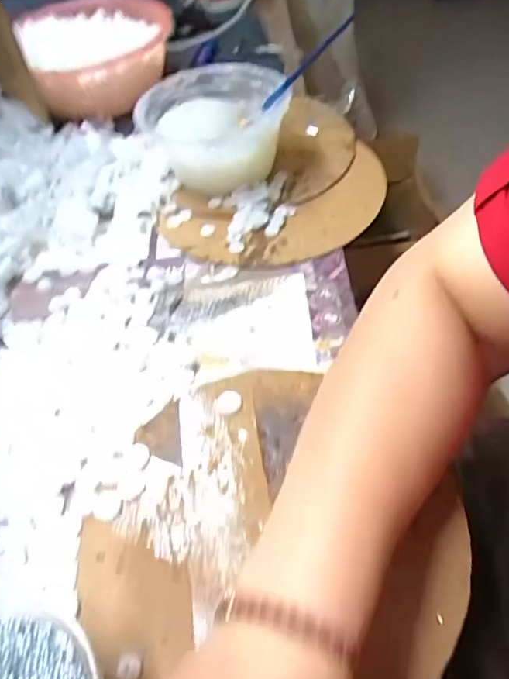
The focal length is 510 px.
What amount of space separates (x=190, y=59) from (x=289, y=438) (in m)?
0.651

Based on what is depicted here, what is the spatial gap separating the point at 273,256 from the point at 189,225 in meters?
0.094

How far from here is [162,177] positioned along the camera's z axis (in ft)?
1.774

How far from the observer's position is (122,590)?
302mm

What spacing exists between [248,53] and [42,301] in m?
0.527

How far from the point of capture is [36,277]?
494mm

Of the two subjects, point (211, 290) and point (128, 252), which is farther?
point (128, 252)

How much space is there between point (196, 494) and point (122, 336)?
153mm

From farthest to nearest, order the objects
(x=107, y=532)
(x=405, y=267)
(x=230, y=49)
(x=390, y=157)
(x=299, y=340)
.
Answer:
(x=390, y=157) → (x=230, y=49) → (x=299, y=340) → (x=107, y=532) → (x=405, y=267)

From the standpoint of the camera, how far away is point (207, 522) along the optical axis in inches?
12.54

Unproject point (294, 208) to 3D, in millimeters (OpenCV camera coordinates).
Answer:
(38, -125, 495)

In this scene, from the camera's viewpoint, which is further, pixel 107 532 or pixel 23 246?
pixel 23 246

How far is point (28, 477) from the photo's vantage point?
353mm

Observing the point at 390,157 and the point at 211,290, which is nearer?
the point at 211,290

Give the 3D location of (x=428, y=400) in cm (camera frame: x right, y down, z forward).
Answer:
(8.4, 3.0, 24.5)

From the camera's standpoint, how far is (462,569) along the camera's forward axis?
0.934 ft

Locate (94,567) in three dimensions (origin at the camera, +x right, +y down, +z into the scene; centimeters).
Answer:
(-9.6, 13.7, 31.0)

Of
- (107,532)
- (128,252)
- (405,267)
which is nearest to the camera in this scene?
(405,267)

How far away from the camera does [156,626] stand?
11.34 inches

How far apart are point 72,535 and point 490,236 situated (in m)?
0.294

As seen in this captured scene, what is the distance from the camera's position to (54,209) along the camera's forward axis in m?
0.512

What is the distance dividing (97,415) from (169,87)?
36.1 centimetres

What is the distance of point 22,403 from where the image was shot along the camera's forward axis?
0.391 metres
